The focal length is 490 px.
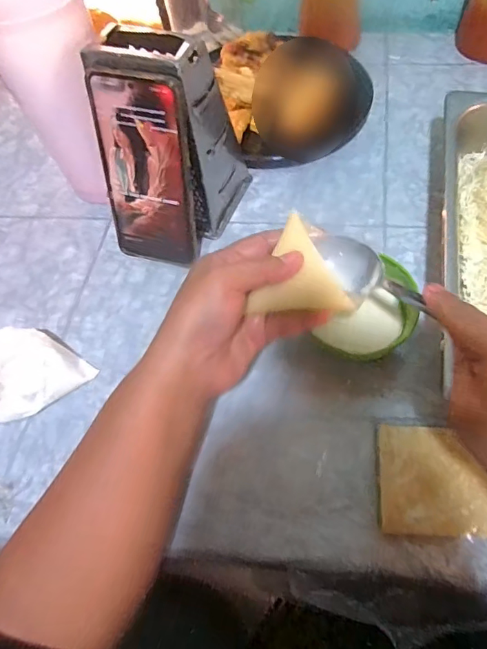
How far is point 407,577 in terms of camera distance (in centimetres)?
31.5

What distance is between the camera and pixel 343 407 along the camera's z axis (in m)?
0.366

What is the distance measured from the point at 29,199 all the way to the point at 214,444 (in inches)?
12.94

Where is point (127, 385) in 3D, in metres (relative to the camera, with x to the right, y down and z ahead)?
(-0.069, 0.036, 0.313)

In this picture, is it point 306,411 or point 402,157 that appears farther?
point 402,157

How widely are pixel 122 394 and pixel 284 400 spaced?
0.124 metres

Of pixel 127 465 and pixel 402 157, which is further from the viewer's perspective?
pixel 402 157

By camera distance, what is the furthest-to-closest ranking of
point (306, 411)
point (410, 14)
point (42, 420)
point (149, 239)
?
1. point (410, 14)
2. point (149, 239)
3. point (42, 420)
4. point (306, 411)

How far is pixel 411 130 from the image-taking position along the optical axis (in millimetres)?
506

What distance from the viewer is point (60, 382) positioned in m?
0.403

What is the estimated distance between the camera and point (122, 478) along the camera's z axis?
305 mm

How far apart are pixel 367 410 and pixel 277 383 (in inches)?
2.83

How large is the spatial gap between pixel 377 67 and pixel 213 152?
290 millimetres

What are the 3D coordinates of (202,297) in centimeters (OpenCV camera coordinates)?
(-2.4, -1.7, 30.5)

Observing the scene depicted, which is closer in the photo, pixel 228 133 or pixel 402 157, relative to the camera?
pixel 228 133

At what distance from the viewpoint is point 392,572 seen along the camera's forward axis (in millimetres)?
318

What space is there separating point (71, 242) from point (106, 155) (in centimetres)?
11.6

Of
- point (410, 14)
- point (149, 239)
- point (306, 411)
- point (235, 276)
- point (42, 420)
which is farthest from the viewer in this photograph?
point (410, 14)

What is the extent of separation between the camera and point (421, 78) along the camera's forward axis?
21.29 inches

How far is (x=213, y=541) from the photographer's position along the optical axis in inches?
13.60

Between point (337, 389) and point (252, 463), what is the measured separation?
8.3cm

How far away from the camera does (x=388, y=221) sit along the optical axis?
450 millimetres

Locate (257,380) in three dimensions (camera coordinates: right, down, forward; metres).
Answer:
(0.012, 0.043, 0.394)
